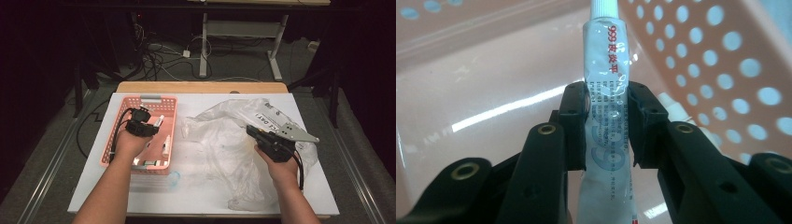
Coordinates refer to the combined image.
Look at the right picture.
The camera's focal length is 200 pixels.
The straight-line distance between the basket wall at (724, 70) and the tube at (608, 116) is 66 mm.
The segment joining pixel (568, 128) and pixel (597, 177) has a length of 27 mm.
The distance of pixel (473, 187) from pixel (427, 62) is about 147 mm.
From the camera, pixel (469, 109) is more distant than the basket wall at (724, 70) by 43 mm.
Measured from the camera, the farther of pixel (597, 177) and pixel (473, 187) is pixel (597, 177).
